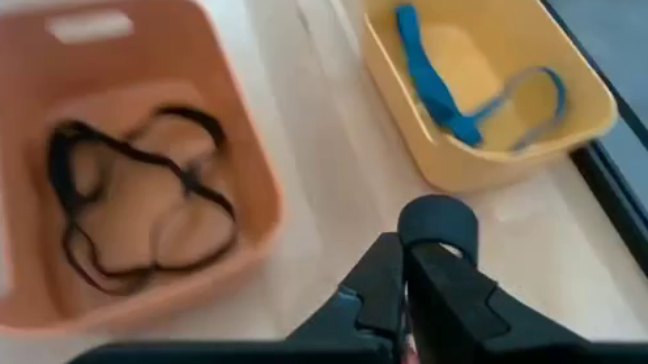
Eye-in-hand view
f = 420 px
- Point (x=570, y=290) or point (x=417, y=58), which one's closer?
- Point (x=570, y=290).
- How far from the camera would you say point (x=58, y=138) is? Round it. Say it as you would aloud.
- Thirty-one centimetres.
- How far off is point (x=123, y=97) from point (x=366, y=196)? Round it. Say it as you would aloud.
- Twenty centimetres.
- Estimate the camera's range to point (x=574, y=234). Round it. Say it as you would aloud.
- Thirty-three centimetres.
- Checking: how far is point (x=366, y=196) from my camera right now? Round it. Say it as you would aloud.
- Thirty-three centimetres.
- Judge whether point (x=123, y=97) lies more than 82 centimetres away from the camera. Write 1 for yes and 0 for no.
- 0
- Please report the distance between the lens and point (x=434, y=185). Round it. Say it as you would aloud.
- Thirty-three centimetres.
